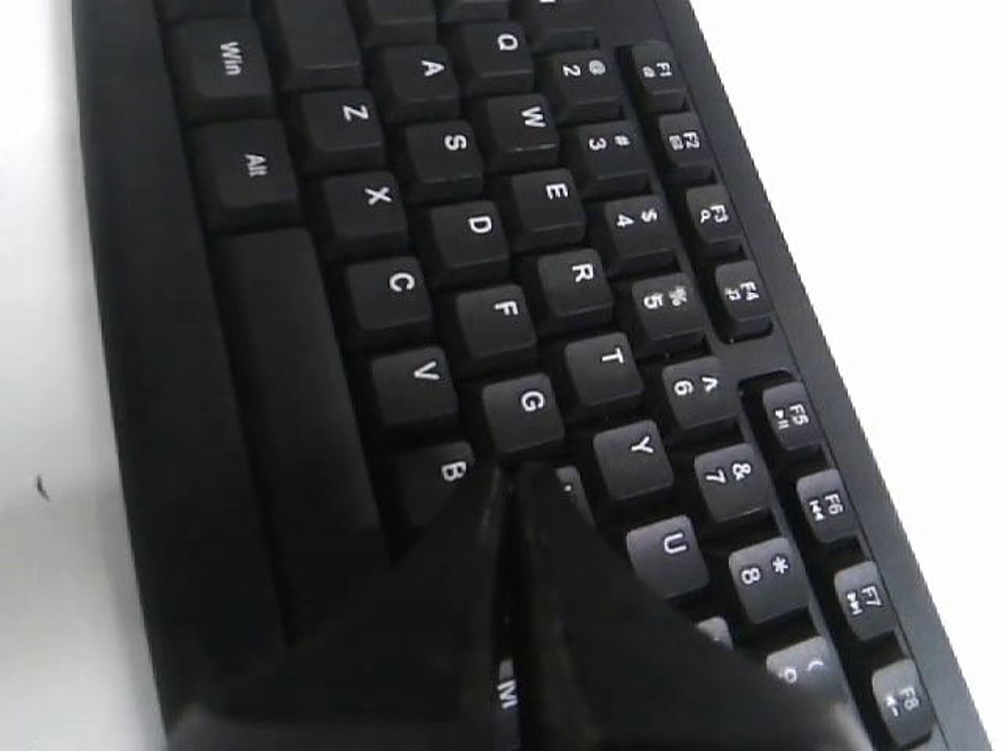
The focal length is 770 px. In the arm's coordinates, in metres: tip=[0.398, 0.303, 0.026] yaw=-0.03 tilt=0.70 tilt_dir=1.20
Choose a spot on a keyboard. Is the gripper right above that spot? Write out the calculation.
Keyboard: pixel (471, 219)
Going straight down, the gripper lands at: (477, 562)
Offset right in the image: about -0.002 m
Offset up in the image: about 0.068 m
Image right, in the arm's axes = (cos(yaw), sin(yaw)) = (cos(-0.03), sin(-0.03)) = (1.000, -0.030)
Image up, in the arm's axes = (-sin(yaw), cos(yaw)) = (0.030, 1.000)
Move = offset right * image right + offset up * image up = -0.002 * (1.000, -0.030) + 0.068 * (0.030, 1.000) = (0.000, 0.068) m
Target = tip + move = (0.398, 0.303) + (0.000, 0.068) = (0.398, 0.371) m
Length of the move = sqrt(0.000^2 + 0.068^2) = 0.068 m
Lined up (within 0.02 m)? 0.068 >= 0.02, so no
